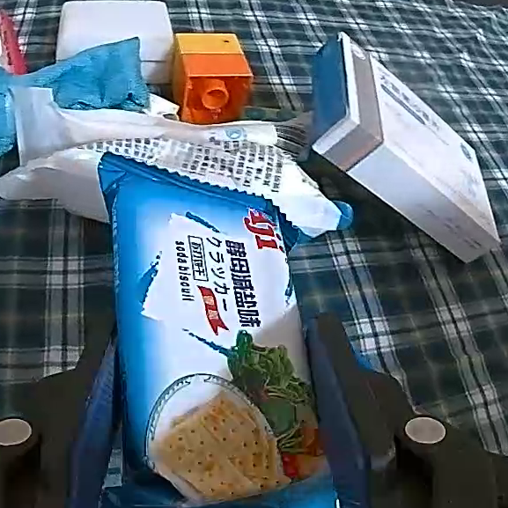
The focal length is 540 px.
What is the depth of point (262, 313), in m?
0.12
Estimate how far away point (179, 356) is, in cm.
10.3
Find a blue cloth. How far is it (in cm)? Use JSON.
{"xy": [100, 76], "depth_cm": 22.1}
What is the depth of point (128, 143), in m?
0.18
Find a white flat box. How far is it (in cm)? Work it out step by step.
Location: (114, 26)
Edges: (57, 35), (171, 48)
Span in pixels = sqrt((171 - 57)^2 + (48 - 35)^2) = 115 px
Physical span ≈ 5.8 cm
Distance from the camera = focal length * physical span / span in pixels = 540 * 5.8 / 115 = 27.2 cm
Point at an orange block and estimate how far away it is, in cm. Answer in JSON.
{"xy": [209, 78], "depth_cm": 24.8}
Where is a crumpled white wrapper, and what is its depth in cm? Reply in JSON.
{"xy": [65, 177], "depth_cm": 17.6}
